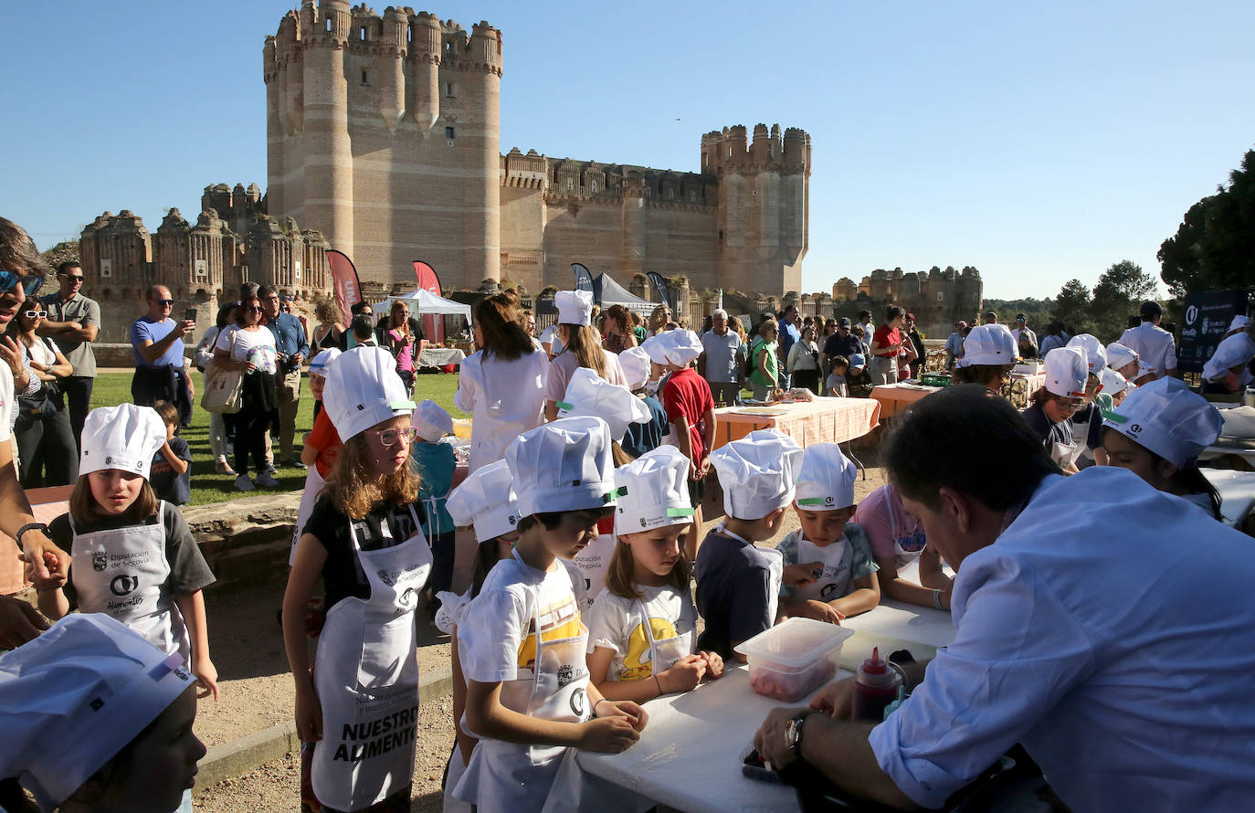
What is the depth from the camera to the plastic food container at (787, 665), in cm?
235.9
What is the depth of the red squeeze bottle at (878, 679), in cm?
197.6
